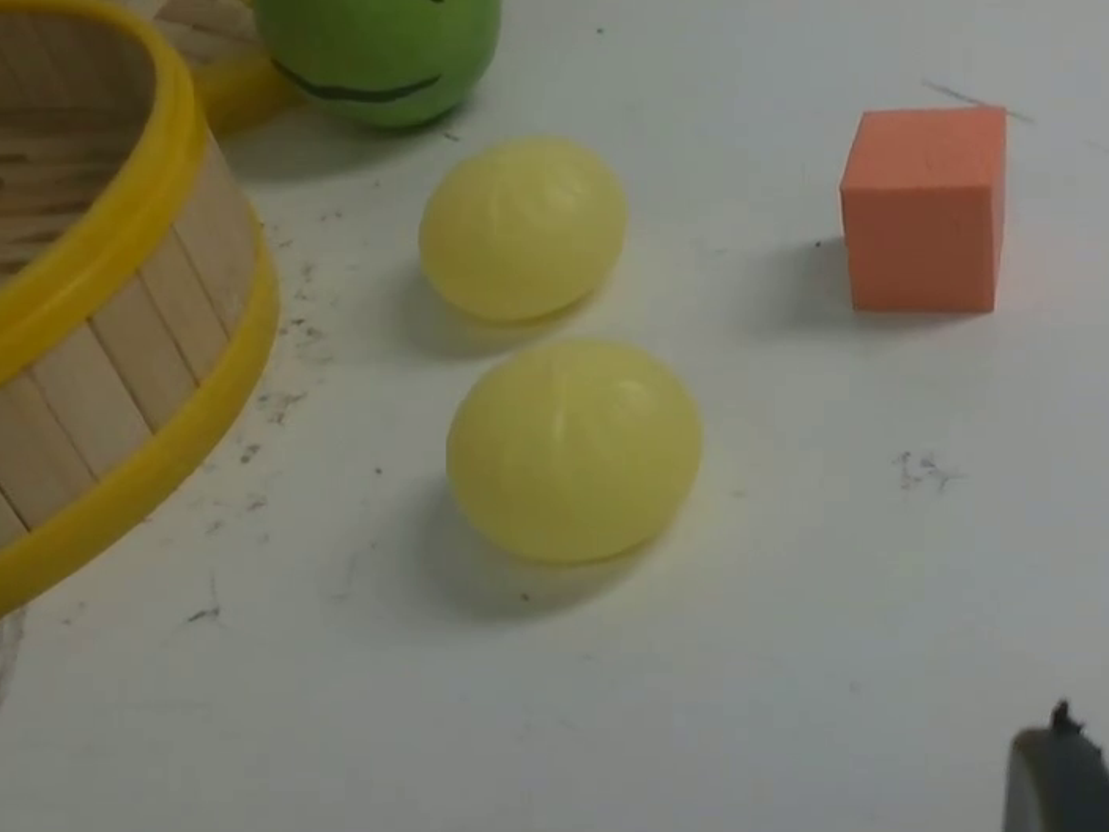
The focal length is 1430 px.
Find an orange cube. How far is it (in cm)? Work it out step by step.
Location: (927, 166)
Edges: (921, 310), (924, 110)
Span in pixels = √((924 - 921)² + (310 - 110)²) = 200 px
Real span ≈ 4.6 cm
Distance = focal length × real span / span in pixels = 1430 × 4.6 / 200 = 32.9 cm
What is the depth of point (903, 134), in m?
0.33
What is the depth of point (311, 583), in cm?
31.7
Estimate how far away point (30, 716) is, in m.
0.30
